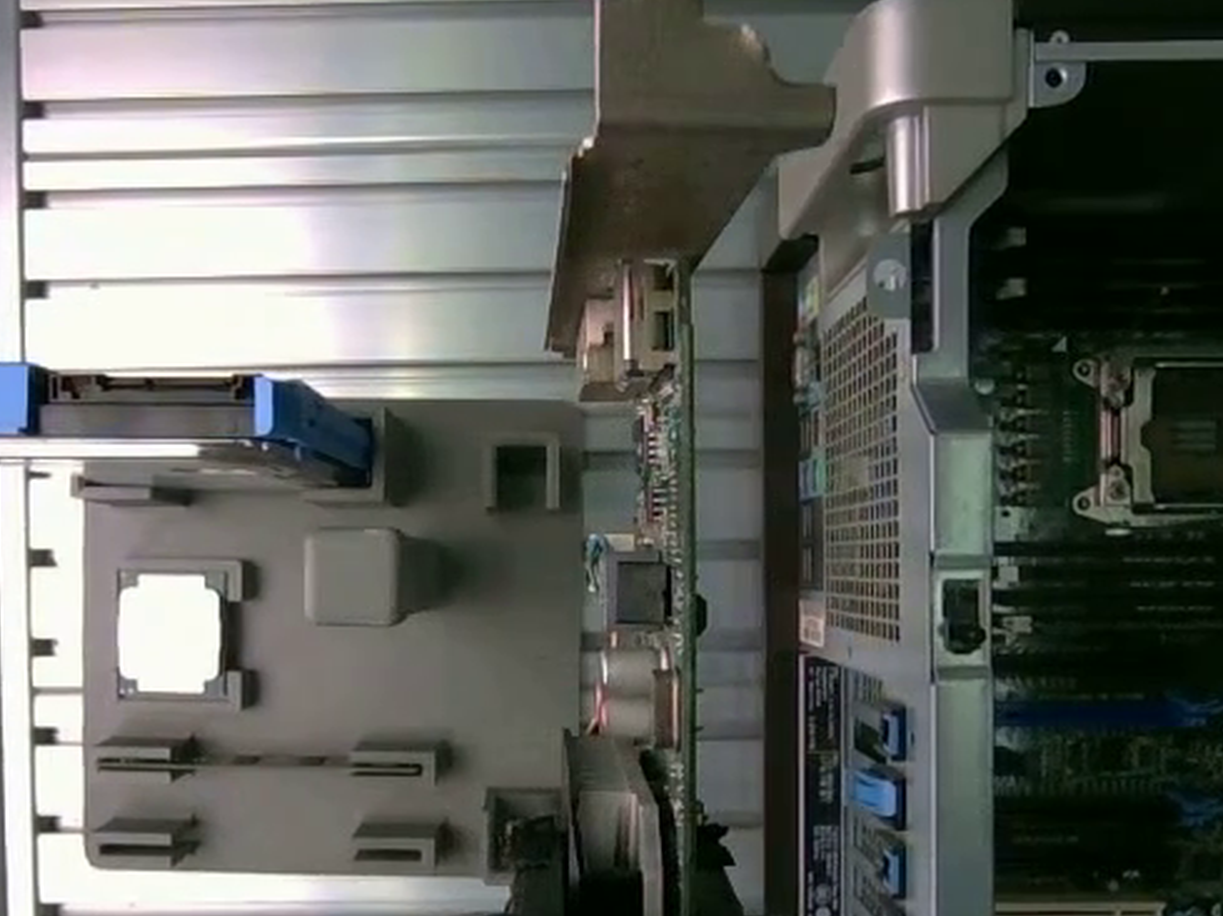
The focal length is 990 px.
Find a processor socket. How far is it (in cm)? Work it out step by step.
Position in the image: (1199, 435)
Endpoints: (1192, 346), (1195, 521)
Apparent span = √((1195 - 1192)² + (521 - 346)²) = 175 px
Actual span ≈ 7.2 cm
Distance from the camera = focal length × actual span / apparent span = 990 × 7.2 / 175 = 40.7 cm
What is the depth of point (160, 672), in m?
0.413
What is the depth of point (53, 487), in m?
0.436
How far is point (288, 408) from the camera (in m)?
0.275
